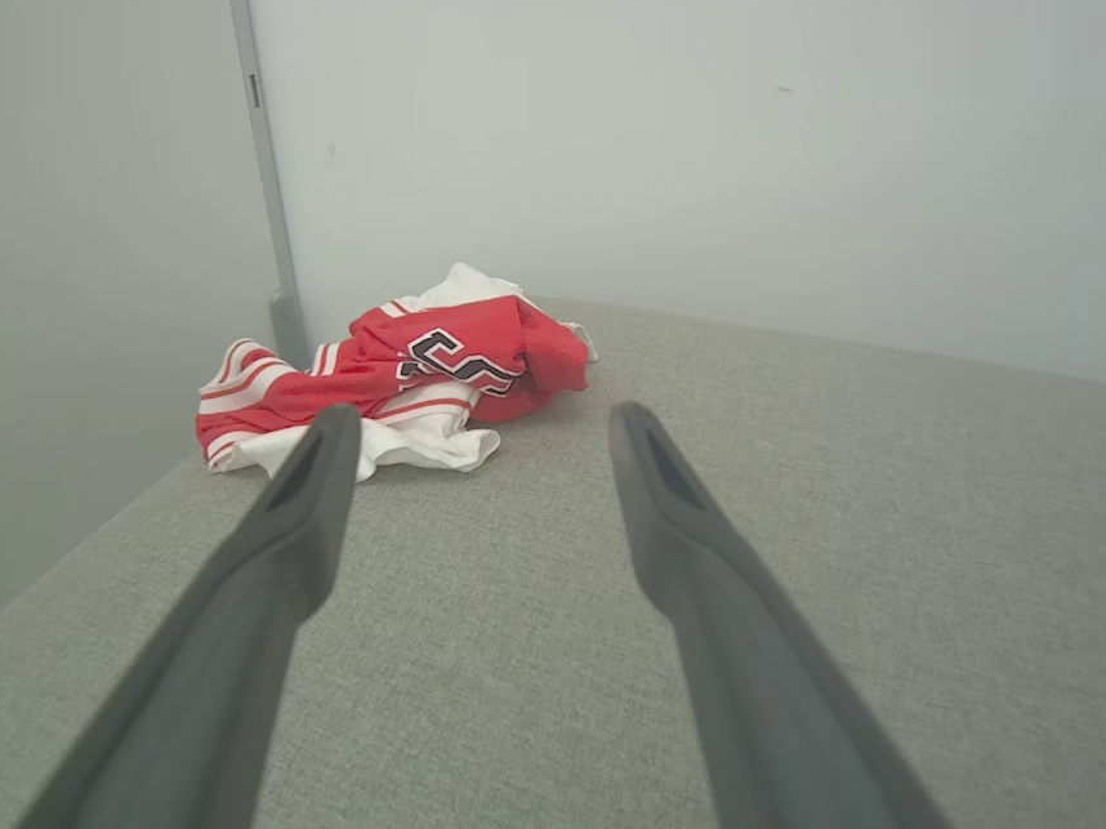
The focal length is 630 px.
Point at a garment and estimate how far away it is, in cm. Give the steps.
Location: (455, 355)
Endpoints: (206, 456), (576, 327)
Apparent span = sqrt((576 - 206)^2 + (456 - 327)^2) = 392 px
Actual span: about 22.1 cm
Distance from the camera = focal length * actual span / apparent span = 630 * 22.1 / 392 = 35.5 cm
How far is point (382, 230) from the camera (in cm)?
80.6
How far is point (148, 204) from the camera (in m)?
0.670
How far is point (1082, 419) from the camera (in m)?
0.361
